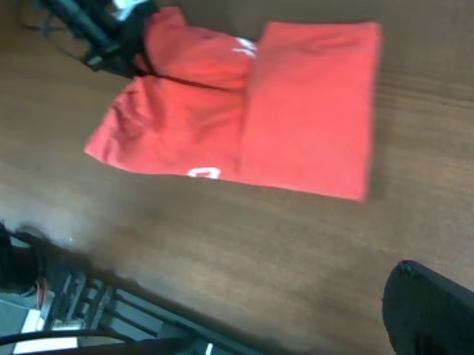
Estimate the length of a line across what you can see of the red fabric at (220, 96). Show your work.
True span ≈ 34.1 cm
Edges: (127, 87), (371, 112)
Span in the image = √((371 - 127)² + (112 - 87)²) = 245 px
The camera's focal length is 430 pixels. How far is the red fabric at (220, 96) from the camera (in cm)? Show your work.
Distance from the camera = focal length · true span / span in the image = 430 · 34.1 / 245 = 59.8 cm
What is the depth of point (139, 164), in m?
0.61
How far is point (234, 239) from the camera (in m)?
0.53
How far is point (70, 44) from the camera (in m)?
0.80
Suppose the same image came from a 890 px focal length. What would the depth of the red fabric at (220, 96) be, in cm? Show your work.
Distance from the camera = focal length · true span / span in the image = 890 · 34.1 / 245 = 123.9 cm
